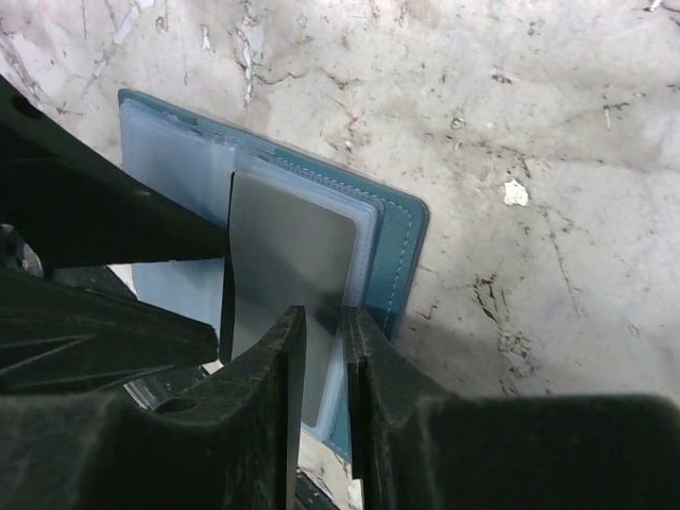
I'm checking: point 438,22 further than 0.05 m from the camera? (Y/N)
Y
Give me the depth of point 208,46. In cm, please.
17 cm
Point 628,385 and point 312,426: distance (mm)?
114 mm
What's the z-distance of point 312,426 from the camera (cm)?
18 cm
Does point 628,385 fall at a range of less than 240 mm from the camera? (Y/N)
Y
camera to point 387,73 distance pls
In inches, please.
5 in
